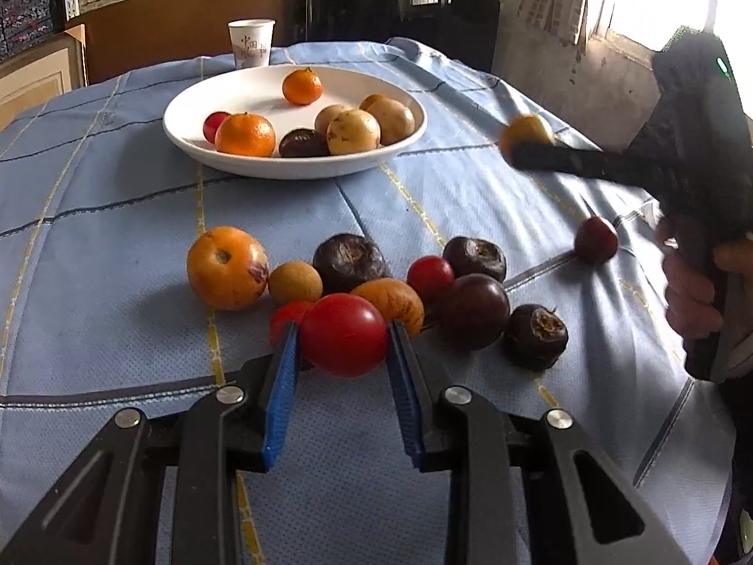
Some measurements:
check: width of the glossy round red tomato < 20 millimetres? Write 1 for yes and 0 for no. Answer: 0
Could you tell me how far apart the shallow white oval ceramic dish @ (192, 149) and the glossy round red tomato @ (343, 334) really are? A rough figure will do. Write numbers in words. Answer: One hundred ninety millimetres
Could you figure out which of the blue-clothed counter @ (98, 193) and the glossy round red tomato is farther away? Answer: The blue-clothed counter
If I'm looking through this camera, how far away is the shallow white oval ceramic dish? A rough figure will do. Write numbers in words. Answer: Two hundred twenty-seven millimetres
